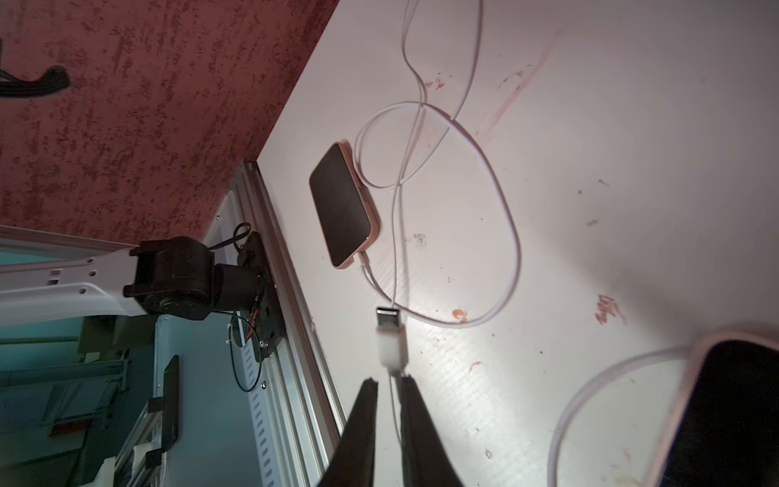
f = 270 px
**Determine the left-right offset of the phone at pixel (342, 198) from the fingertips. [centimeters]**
Left 5.3 cm.

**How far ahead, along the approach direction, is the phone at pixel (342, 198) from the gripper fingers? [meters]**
About 0.249 m.

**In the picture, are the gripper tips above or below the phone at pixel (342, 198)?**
Below.

